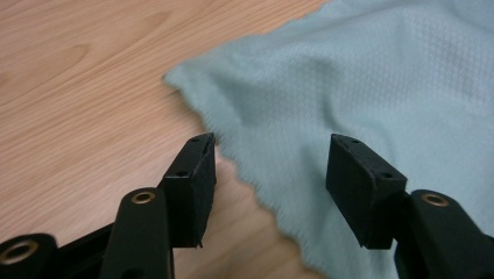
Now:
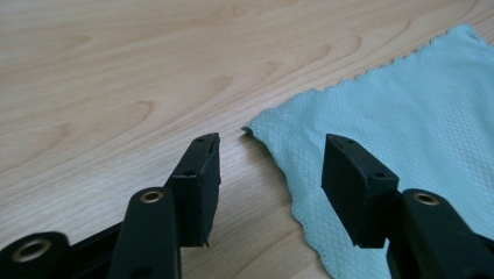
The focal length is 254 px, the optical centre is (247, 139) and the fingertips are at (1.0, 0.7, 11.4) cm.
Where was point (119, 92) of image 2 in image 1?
[57, 39]
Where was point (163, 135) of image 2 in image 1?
[97, 72]
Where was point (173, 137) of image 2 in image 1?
[105, 74]
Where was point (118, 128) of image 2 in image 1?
[54, 71]
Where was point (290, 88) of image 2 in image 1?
[231, 15]
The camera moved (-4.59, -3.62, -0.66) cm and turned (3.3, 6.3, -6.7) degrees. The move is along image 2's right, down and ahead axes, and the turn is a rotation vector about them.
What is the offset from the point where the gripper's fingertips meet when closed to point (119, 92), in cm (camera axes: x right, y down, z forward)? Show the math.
Match in image 1: (57, 39)
Lens distortion: small
With the camera's turn undone = (57, 39) rotated by (-3.3, -6.3, 6.7) degrees = (29, 23)
Parallax in x = 29 - 119 = -90 px
Pixels from centre = 29 - 247 = -218 px
Depth = (focal length * move right - pixels from centre * move ahead) / parallax = (254 * (-4.59) - (-218) * (-0.66)) / (-90) = (-1165.86 - 143.88) / (-90) = -1309.74 / (-90) = 14.6 cm
Right of the camera = (x - centre x) * depth / focal length = (119 - 247) * 14.6 / 254 = -7.4 cm
Down from the camera = (y - centre y) * depth / focal length = (92 - 139) * 14.6 / 254 = -2.7 cm
From the fingertips = (right, down, depth) - fingertips = (-7.4, -2.7, 14.6) - (1.0, 0.7, 11.4) = (-8.4, -3.4, 3.2) cm
Between the fingers? no
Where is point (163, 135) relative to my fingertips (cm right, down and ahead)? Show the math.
Match in image 1: (97, 72)
Lens distortion: small
With the camera's turn undone = (97, 72) rotated by (-3.3, -6.3, 6.7) degrees = (68, 64)
Parallax in x = 68 - 163 = -95 px
Pixels from centre = 68 - 247 = -179 px
Depth = (focal length * move right - pixels from centre * move ahead) / parallax = (254 * (-4.59) - (-179) * (-0.66)) / (-95) = (-1165.86 - 118.14) / (-95) = -1284 / (-95) = 13.5 cm
Right of the camera = (x - centre x) * depth / focal length = (163 - 247) * 13.5 / 254 = -4.5 cm
Down from the camera = (y - centre y) * depth / focal length = (135 - 139) * 13.5 / 254 = -0.2 cm
From the fingertips = (right, down, depth) - fingertips = (-4.5, -0.2, 13.5) - (1.0, 0.7, 11.4) = (-5.5, -0.9, 2.1) cm
Between the fingers? no
